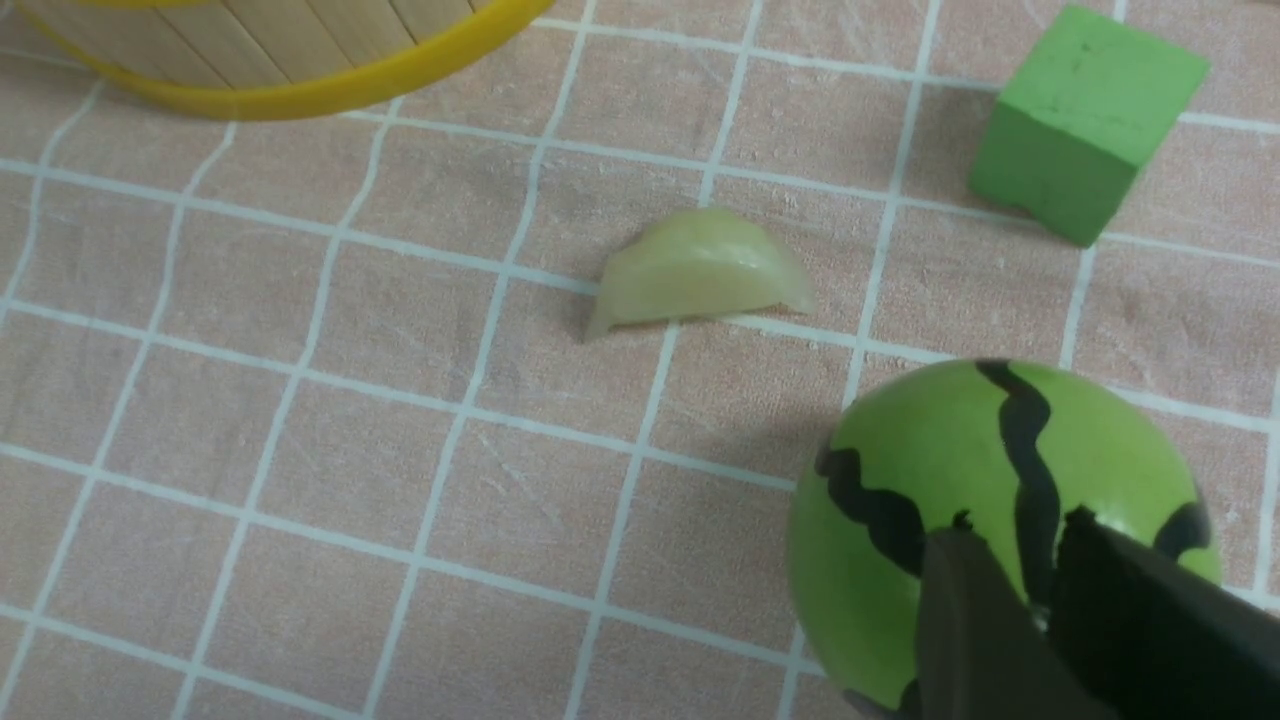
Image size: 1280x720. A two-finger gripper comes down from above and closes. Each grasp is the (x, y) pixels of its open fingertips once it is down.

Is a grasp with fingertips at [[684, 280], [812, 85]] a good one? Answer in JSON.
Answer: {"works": false, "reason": "finger_hits_object"}

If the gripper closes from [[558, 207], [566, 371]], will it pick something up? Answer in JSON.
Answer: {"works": false, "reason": "misses"}

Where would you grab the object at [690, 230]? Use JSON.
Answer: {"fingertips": [[690, 190], [705, 356]]}

